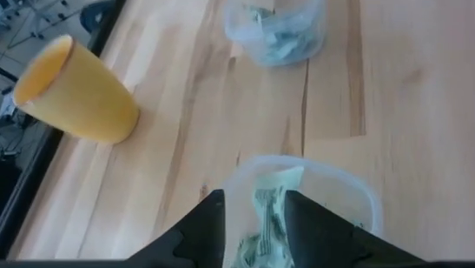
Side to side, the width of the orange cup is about 7.8 centimeters.
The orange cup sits 25.9 centimeters from the camera.
